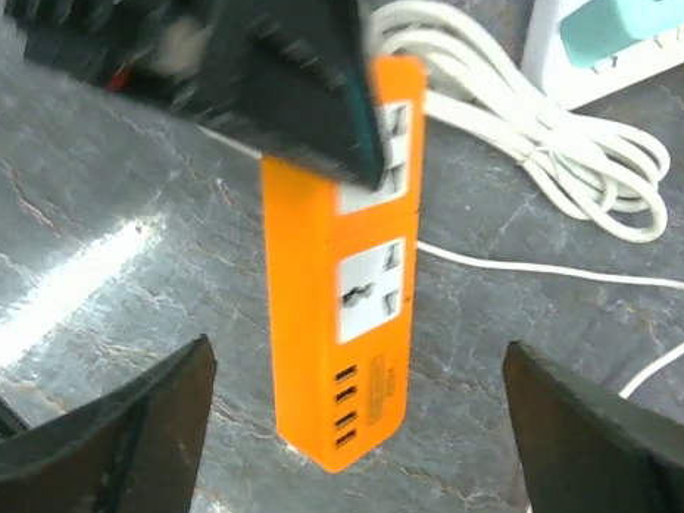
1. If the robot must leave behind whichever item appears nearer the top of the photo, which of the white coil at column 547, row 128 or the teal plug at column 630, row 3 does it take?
the white coil
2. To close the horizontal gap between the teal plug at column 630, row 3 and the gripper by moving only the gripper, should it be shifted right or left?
right
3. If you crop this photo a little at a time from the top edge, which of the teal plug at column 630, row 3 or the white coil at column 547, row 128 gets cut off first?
the teal plug
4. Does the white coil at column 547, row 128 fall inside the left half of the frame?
no
